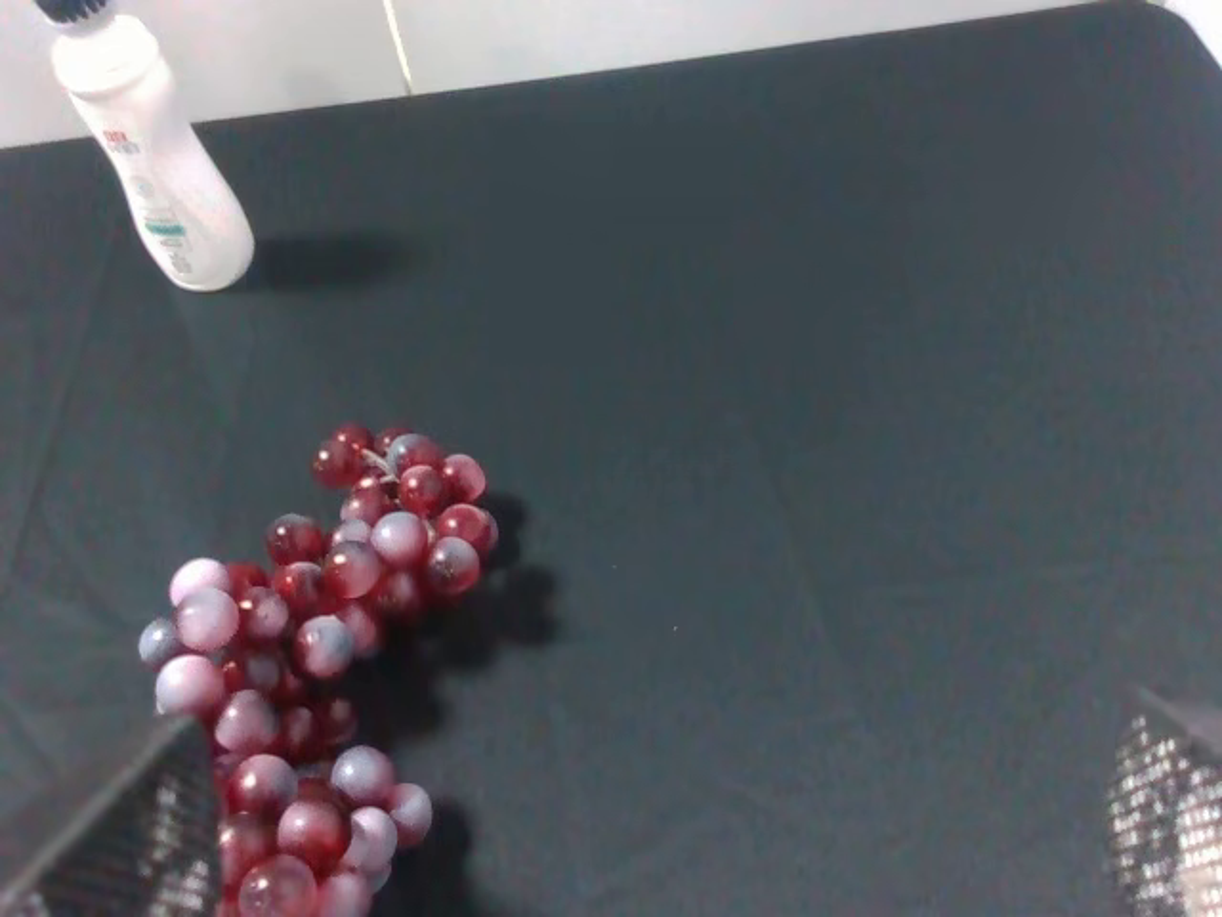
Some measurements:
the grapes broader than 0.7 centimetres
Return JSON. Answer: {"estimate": true}
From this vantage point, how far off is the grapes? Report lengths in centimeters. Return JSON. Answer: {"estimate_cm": 37.6}
